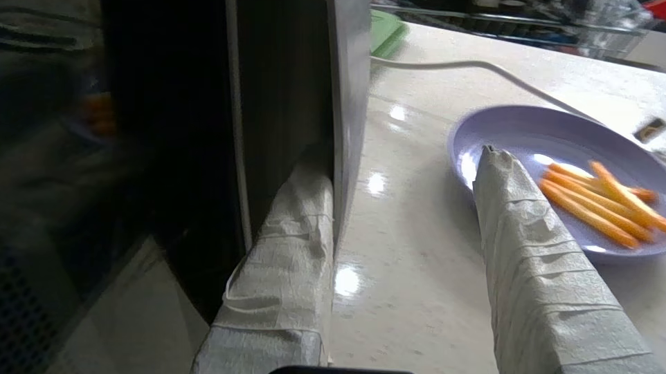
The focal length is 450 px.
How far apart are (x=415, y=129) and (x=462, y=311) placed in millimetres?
195

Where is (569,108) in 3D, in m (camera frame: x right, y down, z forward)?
(0.250, -0.083, 0.454)

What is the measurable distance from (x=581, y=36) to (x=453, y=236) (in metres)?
0.796

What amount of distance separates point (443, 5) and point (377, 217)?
79.1cm

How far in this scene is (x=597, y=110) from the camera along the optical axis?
1.548ft

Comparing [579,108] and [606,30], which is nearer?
[579,108]

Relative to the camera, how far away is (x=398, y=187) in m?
0.346

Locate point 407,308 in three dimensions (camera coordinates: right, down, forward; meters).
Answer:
(0.044, 0.072, 0.263)

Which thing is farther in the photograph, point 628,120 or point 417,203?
point 628,120

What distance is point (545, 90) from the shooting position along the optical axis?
19.46 inches

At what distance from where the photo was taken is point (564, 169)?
35.8 cm

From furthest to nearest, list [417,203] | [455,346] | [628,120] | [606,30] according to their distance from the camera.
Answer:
[606,30] > [628,120] > [417,203] > [455,346]

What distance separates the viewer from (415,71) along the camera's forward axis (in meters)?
0.503

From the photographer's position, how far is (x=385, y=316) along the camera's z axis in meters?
0.258

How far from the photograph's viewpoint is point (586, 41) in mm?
884

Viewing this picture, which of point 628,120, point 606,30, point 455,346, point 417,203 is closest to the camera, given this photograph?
point 455,346

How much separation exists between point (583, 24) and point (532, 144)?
0.658 m

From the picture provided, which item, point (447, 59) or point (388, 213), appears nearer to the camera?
point (388, 213)

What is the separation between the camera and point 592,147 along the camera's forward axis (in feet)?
1.281

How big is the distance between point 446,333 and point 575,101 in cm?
35.7

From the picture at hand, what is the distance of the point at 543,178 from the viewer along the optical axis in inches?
13.99

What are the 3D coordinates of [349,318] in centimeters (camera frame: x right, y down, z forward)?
(1.0, 7.5, 25.6)

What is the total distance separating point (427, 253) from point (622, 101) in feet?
1.198
